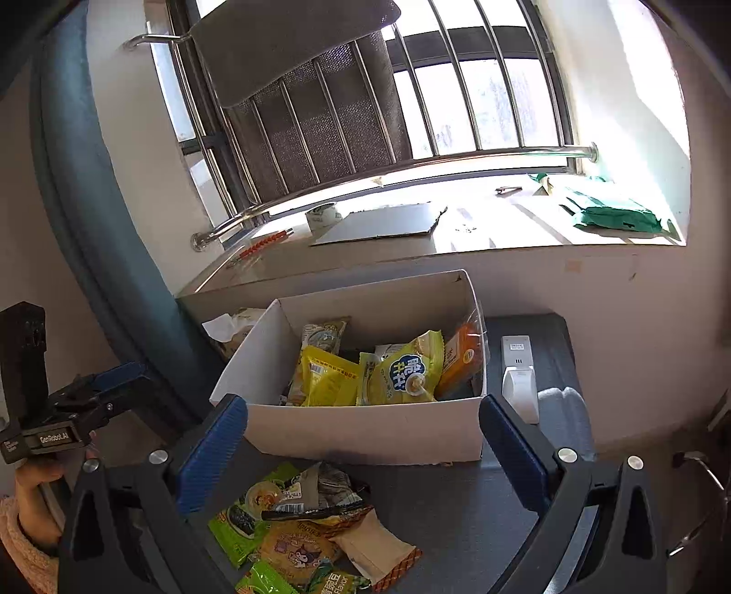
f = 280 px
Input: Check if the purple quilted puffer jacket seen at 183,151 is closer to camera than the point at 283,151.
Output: I can't tell, because I don't see any purple quilted puffer jacket.
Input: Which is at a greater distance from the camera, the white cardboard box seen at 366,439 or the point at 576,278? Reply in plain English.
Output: The point at 576,278 is further away.
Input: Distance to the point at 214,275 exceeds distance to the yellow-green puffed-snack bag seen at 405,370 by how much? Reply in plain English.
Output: Roughly 43.9 cm.
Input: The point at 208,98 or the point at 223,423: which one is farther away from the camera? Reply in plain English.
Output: Looks like the point at 208,98.
